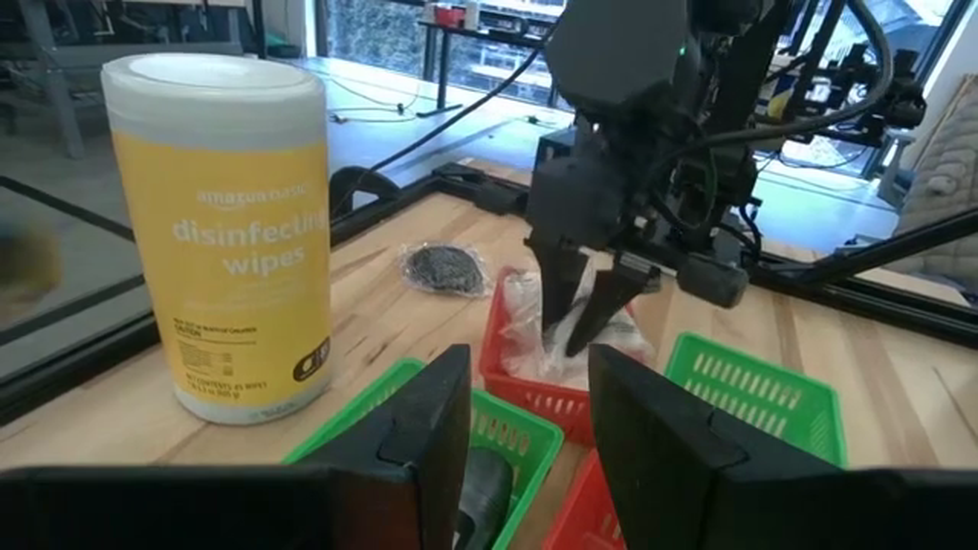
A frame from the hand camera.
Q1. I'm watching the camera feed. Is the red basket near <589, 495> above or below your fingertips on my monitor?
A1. below

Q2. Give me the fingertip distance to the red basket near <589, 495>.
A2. approx 182 millimeters

